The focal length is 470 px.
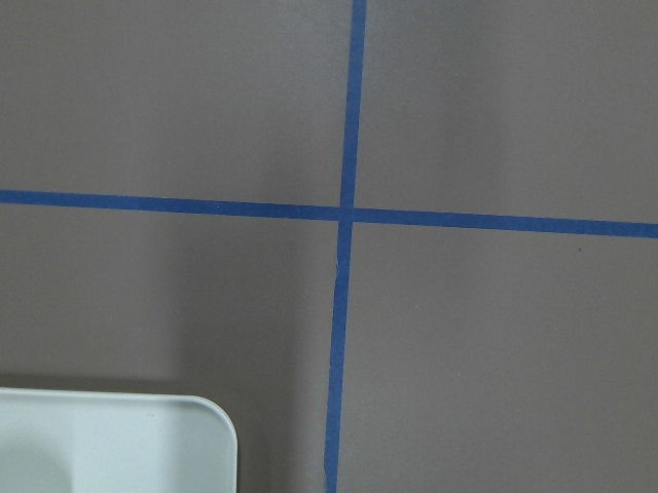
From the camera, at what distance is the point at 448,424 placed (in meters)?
0.34

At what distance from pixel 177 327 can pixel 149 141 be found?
5.40 inches

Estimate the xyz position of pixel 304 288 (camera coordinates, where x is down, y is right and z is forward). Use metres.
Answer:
(0.031, -0.018, 0.340)

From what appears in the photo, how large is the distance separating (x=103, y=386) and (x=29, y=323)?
7.3 centimetres

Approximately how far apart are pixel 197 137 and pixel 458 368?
250mm

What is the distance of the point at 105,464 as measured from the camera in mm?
341

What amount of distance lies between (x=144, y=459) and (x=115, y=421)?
0.03m

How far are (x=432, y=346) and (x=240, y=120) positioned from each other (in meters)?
0.21

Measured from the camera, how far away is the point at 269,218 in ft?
1.12

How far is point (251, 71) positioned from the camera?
0.34 m

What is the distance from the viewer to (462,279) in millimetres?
336

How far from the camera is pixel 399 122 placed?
0.34 metres

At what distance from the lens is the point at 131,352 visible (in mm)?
345

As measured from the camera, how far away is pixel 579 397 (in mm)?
332

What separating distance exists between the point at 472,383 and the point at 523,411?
41 mm

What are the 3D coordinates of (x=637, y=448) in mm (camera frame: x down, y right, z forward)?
(143, 216, 330)

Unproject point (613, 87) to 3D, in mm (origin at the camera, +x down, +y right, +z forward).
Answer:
(-111, 200, 333)

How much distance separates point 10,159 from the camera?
350 mm
